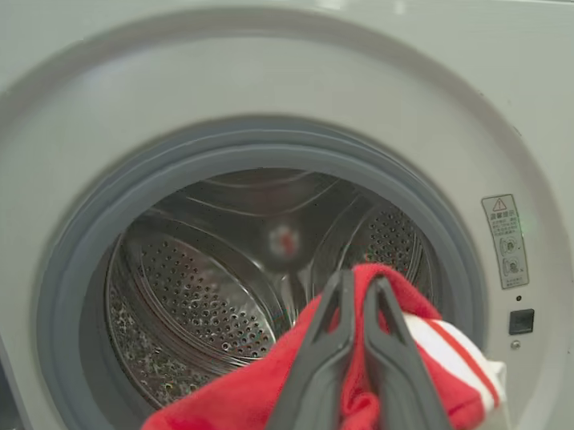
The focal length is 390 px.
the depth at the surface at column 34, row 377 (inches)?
11.2 in.
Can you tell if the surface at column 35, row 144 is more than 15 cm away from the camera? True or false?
True.
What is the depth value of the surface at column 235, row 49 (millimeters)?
220 mm.
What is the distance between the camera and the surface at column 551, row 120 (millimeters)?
225 mm.
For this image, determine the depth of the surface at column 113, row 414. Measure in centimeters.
30.6 cm.
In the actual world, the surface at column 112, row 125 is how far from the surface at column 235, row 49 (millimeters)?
80 mm.
